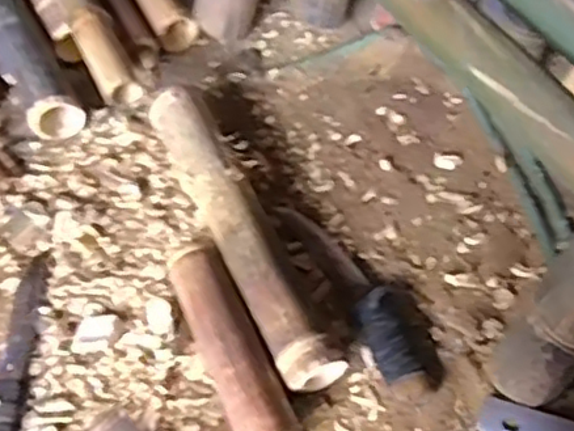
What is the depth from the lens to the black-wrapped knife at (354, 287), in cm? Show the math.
Opposite edges: (294, 209), (413, 398)
Real span parallel to the image plane ≈ 24.1 cm
Apparent span = √((413 - 294)² + (398 - 209)²) = 223 px
Focal length ≈ 780 px
Depth = focal length · real span / apparent span = 780 · 24.1 / 223 = 84.3 cm
